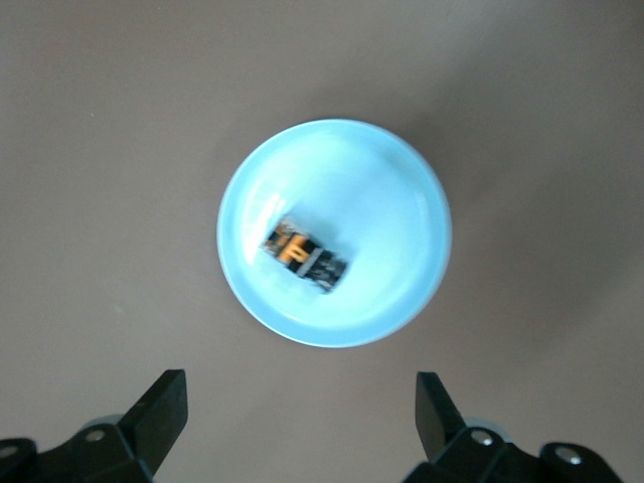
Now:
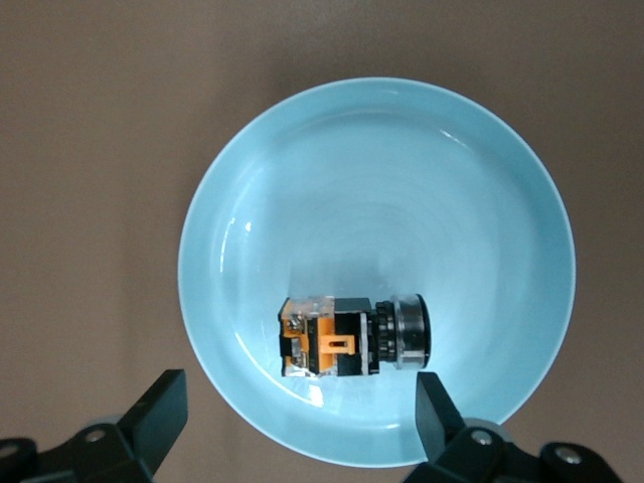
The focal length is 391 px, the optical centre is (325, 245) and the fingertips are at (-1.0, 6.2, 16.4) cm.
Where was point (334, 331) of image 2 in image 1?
[301, 246]
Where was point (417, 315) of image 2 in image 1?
[339, 268]
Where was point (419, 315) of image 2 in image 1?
[340, 269]
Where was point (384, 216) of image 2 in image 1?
[360, 213]
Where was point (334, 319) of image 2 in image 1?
[304, 241]
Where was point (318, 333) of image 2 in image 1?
[291, 241]
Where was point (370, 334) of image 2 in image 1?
[314, 260]
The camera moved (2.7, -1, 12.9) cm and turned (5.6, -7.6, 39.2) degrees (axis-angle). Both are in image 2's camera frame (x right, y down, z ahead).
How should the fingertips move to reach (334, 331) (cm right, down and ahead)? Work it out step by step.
Same point in image 1: (301, 246)
Lens distortion: small
Corrected for the turn = (301, 246) rotated by (-5.6, 7.6, -39.2) degrees = (368, 279)
Parallax in y = 279 - 331 = -52 px
Pixels from centre = 279 - 245 = 34 px
Depth = (focal length * move down - pixels from centre * move ahead) / parallax = (391 * (-1) - 34 * 12.9) / (-52) = (-391 - 438.6) / (-52) = -829.6 / (-52) = 16.0 cm
Right of the camera = (x - centre x) * depth / focal length = (334 - 325) * 16.0 / 391 = 0.4 cm
Down from the camera = (y - centre y) * depth / focal length = (331 - 245) * 16.0 / 391 = 3.5 cm
Offset = (right, down, depth) - fingertips = (0.4, 3.5, 16.0) - (-1.0, 6.2, 16.4) = (1.4, -2.7, -0.4) cm
Between the fingers? no
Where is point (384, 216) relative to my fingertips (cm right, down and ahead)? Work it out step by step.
Same point in image 1: (360, 213)
Lens distortion: small, but the parallax is too slight for a reliable depth
Estimated depth ~ 19.3 cm
Right of the camera = (x - centre x) * depth / focal length = (384 - 325) * 19.3 / 391 = 2.9 cm
Down from the camera = (y - centre y) * depth / focal length = (216 - 245) * 19.3 / 391 = -1.4 cm
Offset = (right, down, depth) - fingertips = (2.9, -1.4, 19.3) - (-1.0, 6.2, 16.4) = (3.9, -7.6, 2.9) cm
Between the fingers? no
